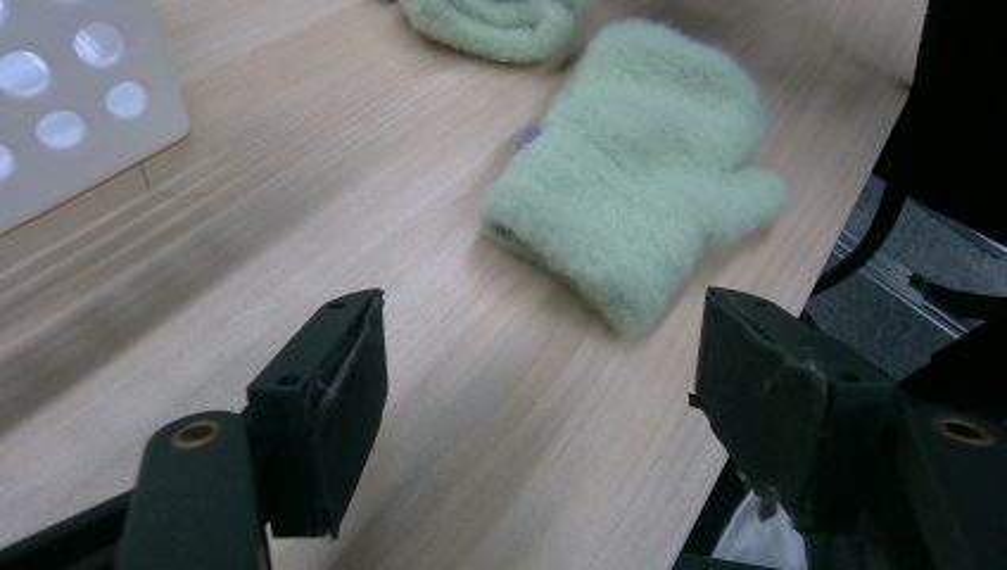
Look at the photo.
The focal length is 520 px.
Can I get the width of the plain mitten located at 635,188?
~2.7 inches.
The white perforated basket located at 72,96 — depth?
~4.3 inches.
